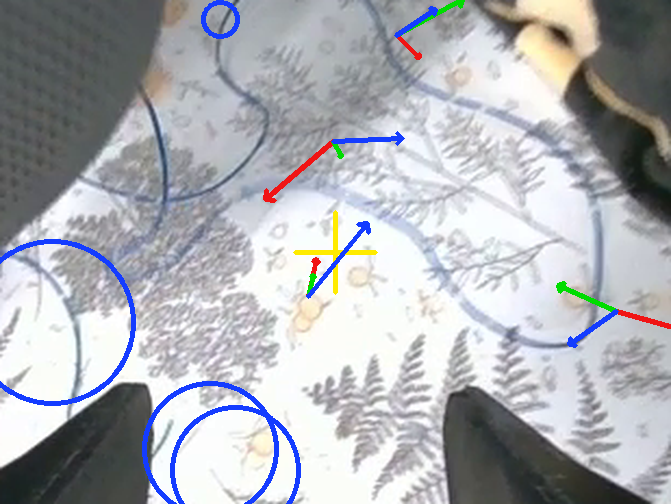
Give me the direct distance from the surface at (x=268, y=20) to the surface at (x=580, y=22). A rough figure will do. roughly 18cm
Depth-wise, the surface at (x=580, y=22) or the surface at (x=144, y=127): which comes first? the surface at (x=580, y=22)
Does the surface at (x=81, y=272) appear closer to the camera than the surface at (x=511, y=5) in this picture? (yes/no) no
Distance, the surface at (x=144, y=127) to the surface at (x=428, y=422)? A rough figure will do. roughly 19cm
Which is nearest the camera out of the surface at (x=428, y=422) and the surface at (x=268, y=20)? the surface at (x=428, y=422)
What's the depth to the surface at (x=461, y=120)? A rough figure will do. roughly 41cm
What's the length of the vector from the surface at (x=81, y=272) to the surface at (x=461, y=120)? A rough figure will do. roughly 18cm
